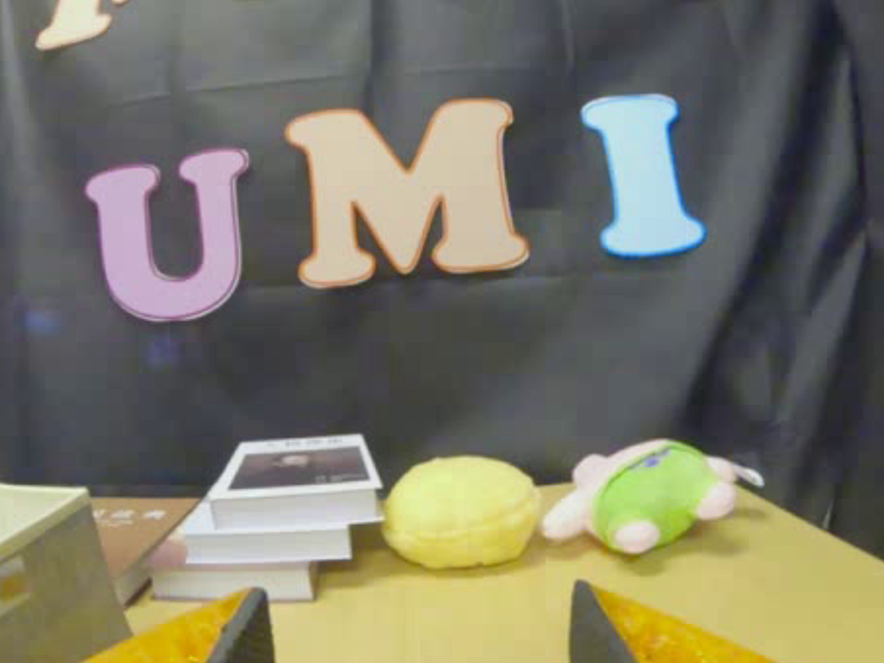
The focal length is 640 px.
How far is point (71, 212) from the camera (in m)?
1.057
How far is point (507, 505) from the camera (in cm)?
63.3
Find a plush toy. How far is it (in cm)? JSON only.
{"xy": [650, 489], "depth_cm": 60.9}
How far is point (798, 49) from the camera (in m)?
0.923
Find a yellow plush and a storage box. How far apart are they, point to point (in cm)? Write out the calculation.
Yellow plush: at (460, 505), depth ~ 62.8 cm
Storage box: at (6, 617), depth ~ 28.7 cm
Gap in the image plane ~ 28.0 cm
Depth gap = 62.8 - 28.7 = 34.1 cm
Straight-line distance = sqrt(gap in the image plane**2 + depth gap**2) = sqrt(28.0**2 + 34.1**2) = 44.1 cm
